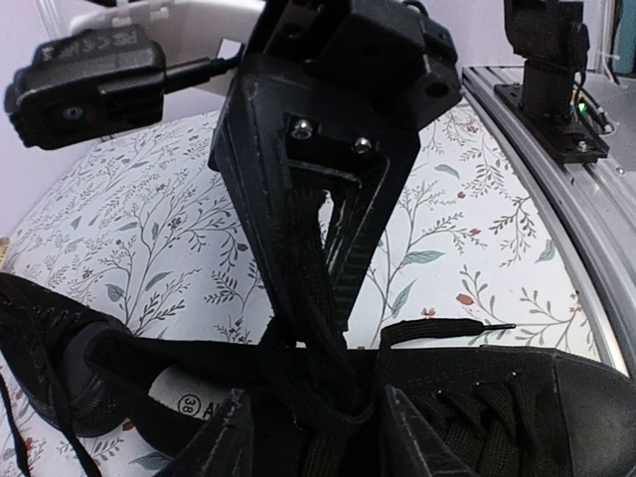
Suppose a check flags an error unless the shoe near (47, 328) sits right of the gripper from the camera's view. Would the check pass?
no
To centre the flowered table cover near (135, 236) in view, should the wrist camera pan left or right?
left
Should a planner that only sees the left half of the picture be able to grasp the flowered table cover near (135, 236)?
yes
